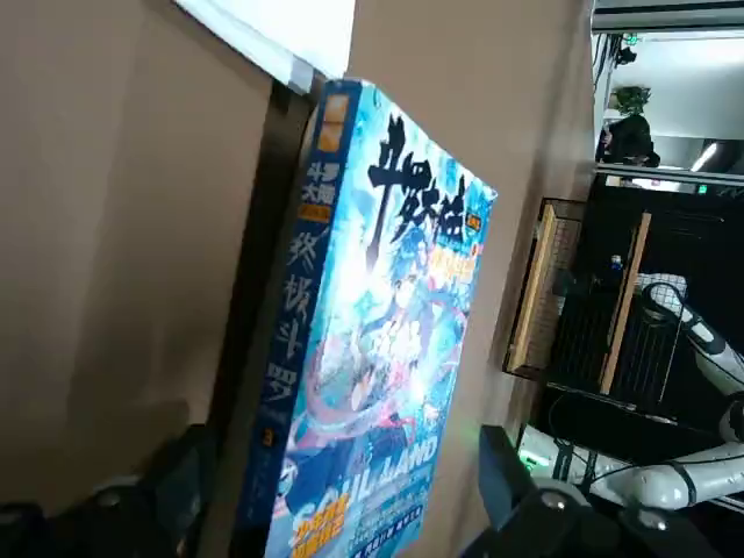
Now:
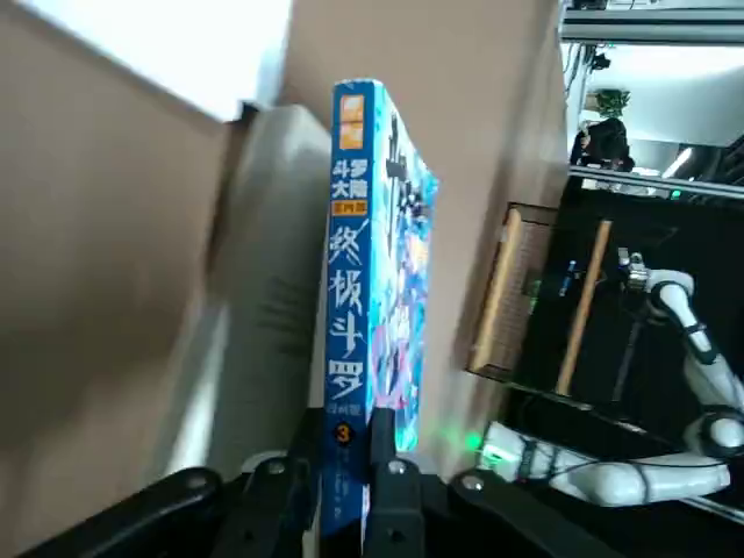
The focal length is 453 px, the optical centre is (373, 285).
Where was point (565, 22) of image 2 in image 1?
[595, 13]
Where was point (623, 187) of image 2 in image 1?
[650, 183]
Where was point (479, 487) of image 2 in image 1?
on the gripper
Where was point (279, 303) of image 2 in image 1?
hidden
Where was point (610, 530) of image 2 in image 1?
hidden
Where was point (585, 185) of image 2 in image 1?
[609, 183]
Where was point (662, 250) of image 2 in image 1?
[695, 246]
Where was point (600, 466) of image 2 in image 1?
[640, 470]
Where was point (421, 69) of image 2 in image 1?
[472, 59]
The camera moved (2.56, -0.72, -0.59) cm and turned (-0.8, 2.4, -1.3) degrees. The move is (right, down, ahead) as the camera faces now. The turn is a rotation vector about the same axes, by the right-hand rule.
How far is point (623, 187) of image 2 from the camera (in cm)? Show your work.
Match in image 1: (650, 183)
Lens distortion: small
Without the rotation = (650, 183) rotated by (0.8, -2.4, 1.3) degrees = (628, 185)
Shift in x = 628 - 623 = 5 px, too small to triangulate
Depth ≈ 182.8 cm
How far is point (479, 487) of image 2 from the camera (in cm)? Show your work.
Match in image 1: it moves with the camera, so can't triangulate
Depth ≈ 9.9 cm
